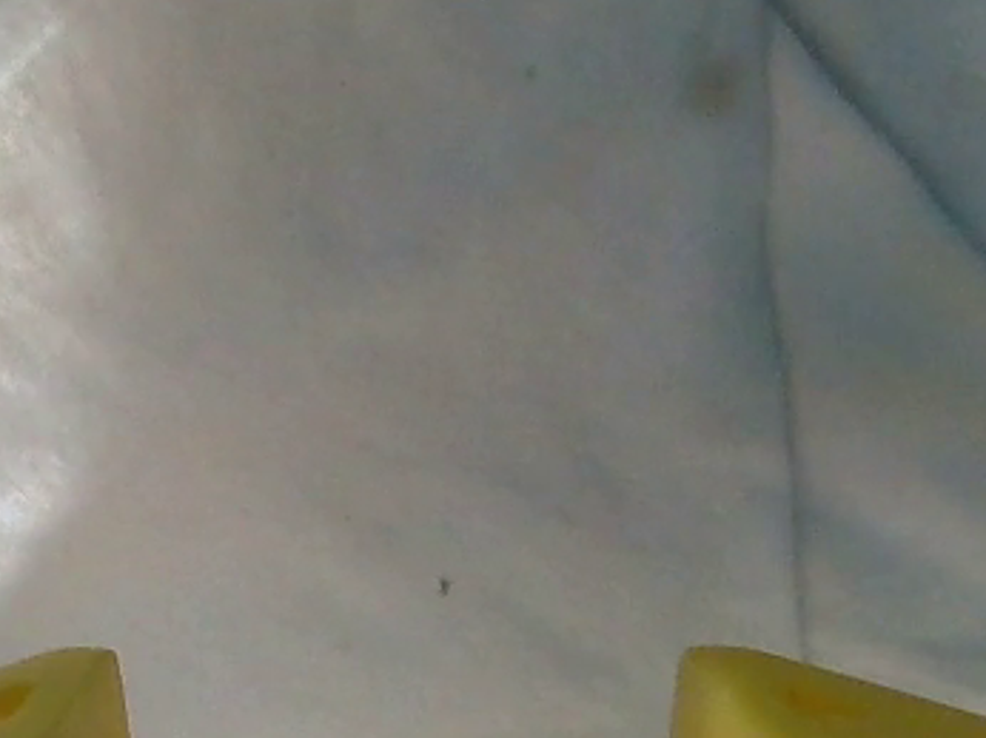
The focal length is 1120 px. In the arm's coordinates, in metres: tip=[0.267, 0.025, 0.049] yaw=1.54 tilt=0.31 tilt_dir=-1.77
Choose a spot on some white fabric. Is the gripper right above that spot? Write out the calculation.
White fabric: at (158, 135)
Spot straight below the gripper: (498, 463)
Offset right in the image ≈ -0.039 m
Offset up in the image ≈ 0.036 m
Image right, in the arm's axes = (cos(yaw), sin(yaw)) = (cos(1.54), sin(1.54)) = (0.031, 1.000)
Image up, in the arm's axes = (-sin(yaw), cos(yaw)) = (-1.000, 0.031)
Move = offset right * image right + offset up * image up = -0.039 * (0.031, 1.000) + 0.036 * (-1.000, 0.031) = (-0.037, -0.038) m
Target = tip + move = (0.267, 0.025) + (-0.037, -0.038) = (0.230, -0.013) m
Distance to move = sqrt((-0.037)^2 + (-0.038)^2) = 0.053 m
Lined up (within 0.02 m)? 0.053 >= 0.02, so no
